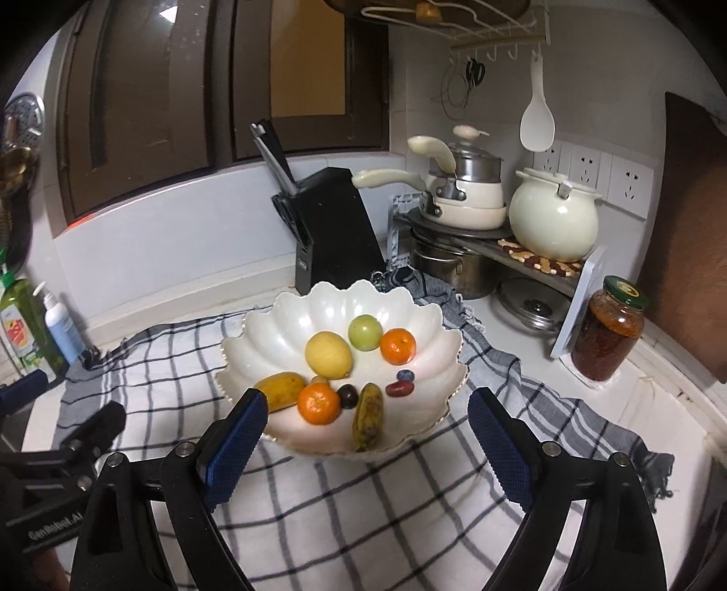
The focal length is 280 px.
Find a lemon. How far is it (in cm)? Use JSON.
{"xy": [328, 355], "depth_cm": 32.4}
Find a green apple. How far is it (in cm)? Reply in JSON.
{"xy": [365, 332], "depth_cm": 37.5}
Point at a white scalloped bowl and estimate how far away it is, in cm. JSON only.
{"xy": [282, 318], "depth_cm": 39.8}
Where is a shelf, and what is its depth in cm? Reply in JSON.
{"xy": [496, 250], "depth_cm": 40.1}
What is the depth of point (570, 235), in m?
0.323
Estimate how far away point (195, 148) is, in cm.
36.8
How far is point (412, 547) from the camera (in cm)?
18.0
